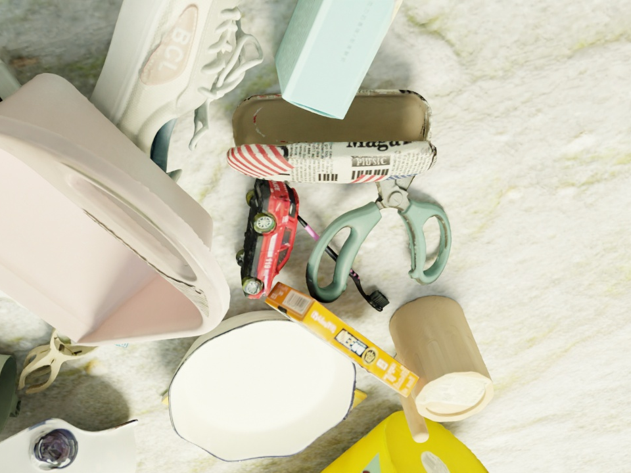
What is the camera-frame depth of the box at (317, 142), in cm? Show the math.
Opposite edges: (227, 157), (436, 148)
True span across the view ~ 16.4 cm
Span in the image = sqrt((436 - 227)**2 + (157 - 148)**2) = 209 px
Focal length ~ 600 px
Distance = focal length * true span / span in the image = 600 * 16.4 / 209 = 47.1 cm
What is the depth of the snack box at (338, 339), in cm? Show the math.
Opposite edges: (272, 288), (414, 386)
True span across the view ~ 16.6 cm
Span in the image = sqrt((414 - 272)**2 + (386 - 288)**2) = 173 px
Distance = focal length * true span / span in the image = 600 * 16.6 / 173 = 57.6 cm
